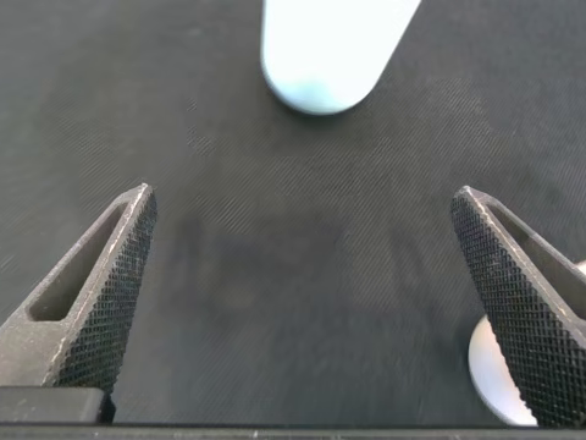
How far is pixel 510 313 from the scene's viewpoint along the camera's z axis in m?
0.096

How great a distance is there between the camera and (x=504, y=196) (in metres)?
0.224

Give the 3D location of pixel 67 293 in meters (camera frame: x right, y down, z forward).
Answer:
(-0.050, 0.016, 0.084)

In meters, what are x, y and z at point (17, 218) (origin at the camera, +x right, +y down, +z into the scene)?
(-0.137, -0.001, 0.186)

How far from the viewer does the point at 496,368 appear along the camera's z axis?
174mm

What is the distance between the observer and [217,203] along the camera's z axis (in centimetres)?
20.3

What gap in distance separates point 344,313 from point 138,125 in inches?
5.87

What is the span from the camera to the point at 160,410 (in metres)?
0.166

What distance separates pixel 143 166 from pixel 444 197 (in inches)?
6.44

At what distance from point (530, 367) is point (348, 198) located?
13.4cm

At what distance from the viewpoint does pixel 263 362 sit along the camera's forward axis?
17.9 centimetres

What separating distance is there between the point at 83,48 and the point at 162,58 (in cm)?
4.8

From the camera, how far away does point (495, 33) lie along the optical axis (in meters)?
0.269

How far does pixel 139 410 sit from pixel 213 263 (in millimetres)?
71

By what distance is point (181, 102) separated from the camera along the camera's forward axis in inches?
8.76

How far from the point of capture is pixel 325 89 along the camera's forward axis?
19.9 centimetres

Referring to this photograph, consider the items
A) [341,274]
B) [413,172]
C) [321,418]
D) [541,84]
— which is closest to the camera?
[321,418]

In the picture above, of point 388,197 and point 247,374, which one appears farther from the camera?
point 388,197

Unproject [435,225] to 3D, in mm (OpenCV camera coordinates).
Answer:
(75, 3, 214)

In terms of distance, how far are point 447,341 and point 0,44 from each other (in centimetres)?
29.8

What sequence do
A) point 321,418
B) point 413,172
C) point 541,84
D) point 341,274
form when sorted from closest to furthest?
point 321,418
point 341,274
point 413,172
point 541,84

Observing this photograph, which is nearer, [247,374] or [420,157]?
[247,374]

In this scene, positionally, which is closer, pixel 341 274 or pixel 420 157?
pixel 341 274
